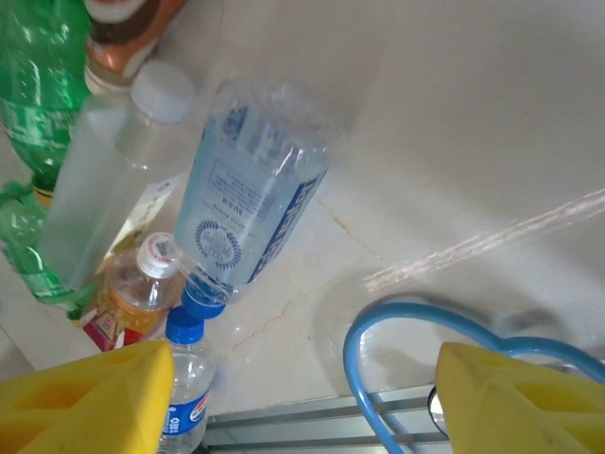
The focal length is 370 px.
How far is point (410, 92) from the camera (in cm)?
17.2
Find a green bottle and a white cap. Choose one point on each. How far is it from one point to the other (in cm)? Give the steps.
Green bottle: pixel (43, 32), depth ≈ 20.9 cm
White cap: pixel (163, 92), depth ≈ 19.5 cm
Gap across the image ≈ 8.4 cm
Depth gap = 20.9 − 19.5 = 1.4 cm
Distance = √(gap across the image² + depth gap²) = √(8.4² + 1.4²) = 8.5 cm
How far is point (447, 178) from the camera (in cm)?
18.0
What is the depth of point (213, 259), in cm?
20.1
